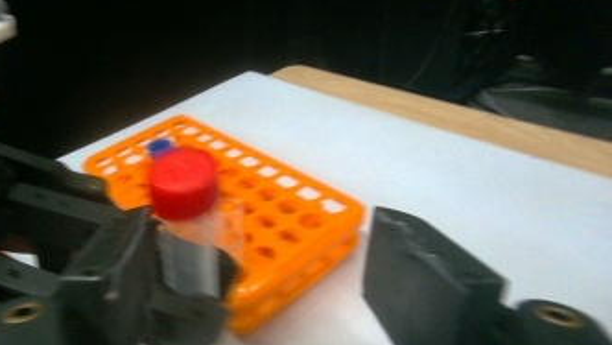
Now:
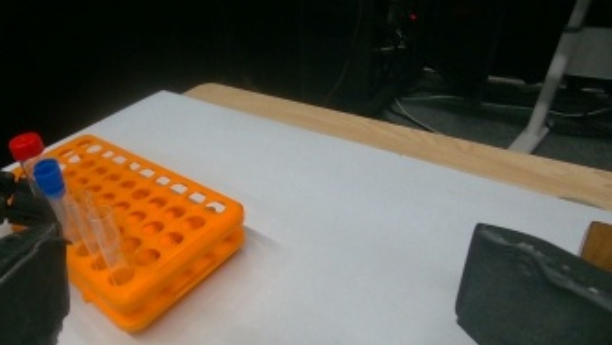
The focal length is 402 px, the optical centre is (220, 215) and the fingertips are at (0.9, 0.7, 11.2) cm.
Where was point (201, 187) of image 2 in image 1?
[316, 182]
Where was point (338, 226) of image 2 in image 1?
[465, 235]
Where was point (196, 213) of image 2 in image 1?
[311, 210]
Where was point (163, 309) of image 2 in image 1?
[272, 312]
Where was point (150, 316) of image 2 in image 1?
[258, 318]
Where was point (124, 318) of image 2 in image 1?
[233, 318]
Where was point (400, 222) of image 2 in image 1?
[543, 236]
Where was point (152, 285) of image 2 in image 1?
[270, 286]
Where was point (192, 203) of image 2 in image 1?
[306, 200]
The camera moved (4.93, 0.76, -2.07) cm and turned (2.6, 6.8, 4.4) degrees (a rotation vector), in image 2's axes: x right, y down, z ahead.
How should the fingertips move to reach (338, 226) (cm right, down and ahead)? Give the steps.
Same point in image 1: (465, 235)
Lens distortion: small
With the camera's turn undone = (465, 235) rotated by (-2.6, -6.8, -4.4) degrees = (406, 236)
Parallax in x = 406 - 338 = 68 px
Pixels from centre = 406 - 220 = 186 px
Depth = (focal length · move right - pixels from centre · move ahead) / parallax = (402 · 4.93 - 186 · (-2.07)) / 68 = (1981.86 - (-385.02)) / 68 = 2366.88 / 68 = 34.8 cm
Right of the camera = (x - centre x) · depth / focal length = (338 - 220) · 34.8 / 402 = 10.2 cm
Down from the camera = (y - centre y) · depth / focal length = (226 - 215) · 34.8 / 402 = 1.0 cm
Offset = (right, down, depth) - fingertips = (10.2, 1.0, 34.8) - (0.9, 0.7, 11.2) = (9.3, 0.3, 23.6) cm
If I closed now, would that point be between the fingertips? no
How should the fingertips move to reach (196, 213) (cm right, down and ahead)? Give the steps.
Same point in image 1: (311, 210)
Lens distortion: small
With the camera's turn undone = (311, 210) rotated by (-2.6, -6.8, -4.4) degrees = (262, 223)
Parallax in x = 262 - 196 = 66 px
Pixels from centre = 262 - 220 = 42 px
Depth = (focal length · move right - pixels from centre · move ahead) / parallax = (402 · 4.93 - 42 · (-2.07)) / 66 = (1981.86 - (-86.94)) / 66 = 2068.8 / 66 = 31.3 cm
Right of the camera = (x - centre x) · depth / focal length = (196 - 220) · 31.3 / 402 = -1.9 cm
Down from the camera = (y - centre y) · depth / focal length = (213 - 215) · 31.3 / 402 = -0.2 cm
Offset = (right, down, depth) - fingertips = (-1.9, -0.2, 31.3) - (0.9, 0.7, 11.2) = (-2.8, -0.9, 20.1) cm
If I closed now, would that point be between the fingertips? no
